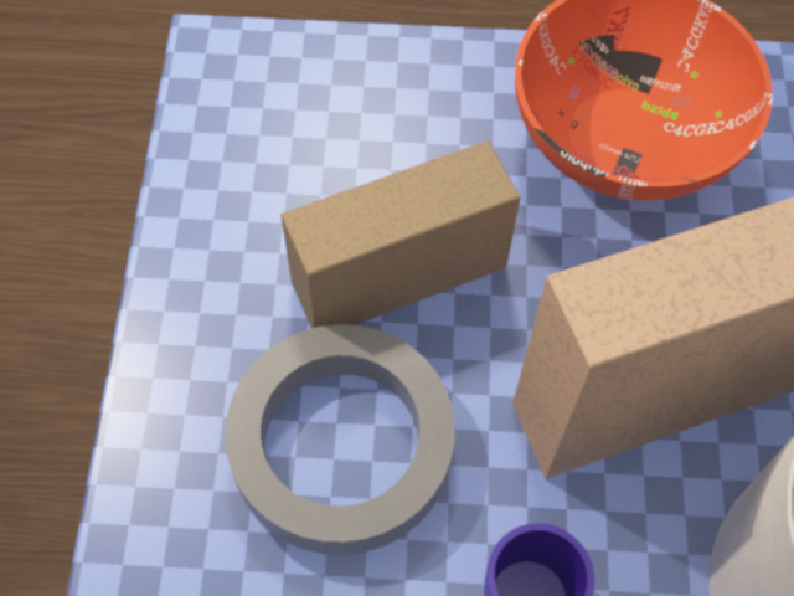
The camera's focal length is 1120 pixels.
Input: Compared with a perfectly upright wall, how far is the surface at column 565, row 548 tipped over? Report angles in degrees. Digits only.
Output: 2
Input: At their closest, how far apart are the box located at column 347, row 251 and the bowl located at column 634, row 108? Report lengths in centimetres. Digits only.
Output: 3.1
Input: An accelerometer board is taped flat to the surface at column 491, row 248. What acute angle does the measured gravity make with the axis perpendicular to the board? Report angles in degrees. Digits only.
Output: 90
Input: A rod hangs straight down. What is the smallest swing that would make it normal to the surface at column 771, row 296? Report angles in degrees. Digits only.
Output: 1
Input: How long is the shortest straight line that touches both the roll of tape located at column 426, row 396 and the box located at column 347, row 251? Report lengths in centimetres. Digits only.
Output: 0.4
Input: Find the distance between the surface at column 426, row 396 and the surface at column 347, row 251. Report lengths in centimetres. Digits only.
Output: 8.1
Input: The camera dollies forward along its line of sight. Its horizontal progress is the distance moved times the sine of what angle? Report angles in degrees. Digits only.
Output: 27
